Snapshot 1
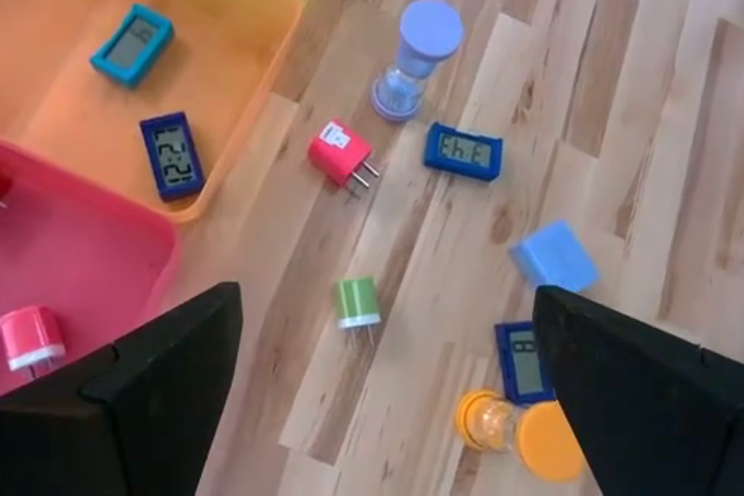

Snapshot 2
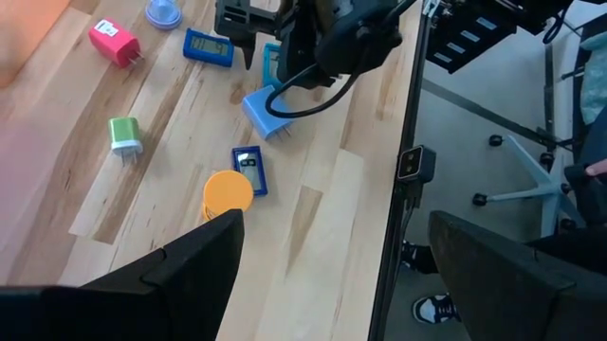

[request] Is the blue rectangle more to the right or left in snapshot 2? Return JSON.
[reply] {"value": "left"}
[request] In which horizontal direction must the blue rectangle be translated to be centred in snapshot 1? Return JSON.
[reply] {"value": "right"}
